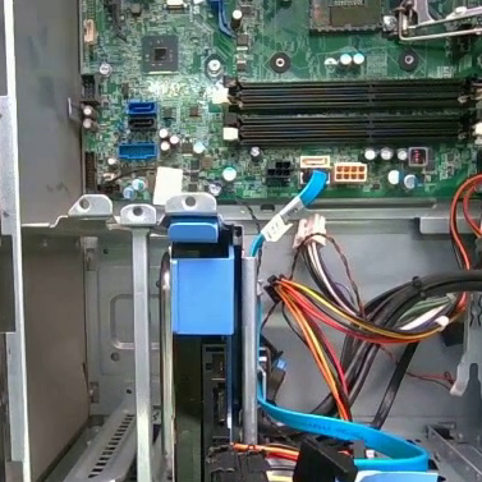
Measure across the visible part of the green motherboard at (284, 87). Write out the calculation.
True span ≈ 22.3 cm
Edges: (83, 87), (473, 87)
Span in pixels = 473 − 83 = 390 px
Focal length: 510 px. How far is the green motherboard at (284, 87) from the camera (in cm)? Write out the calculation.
Distance from the camera = focal length × true span ÷ span in pixels = 510 × 22.3 ÷ 390 = 29.2 cm
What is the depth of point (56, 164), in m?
0.27
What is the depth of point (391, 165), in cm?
29.7
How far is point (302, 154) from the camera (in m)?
0.30
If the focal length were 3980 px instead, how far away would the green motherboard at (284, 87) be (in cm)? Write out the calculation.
Distance from the camera = focal length × true span ÷ span in pixels = 3980 × 22.3 ÷ 390 = 227.6 cm
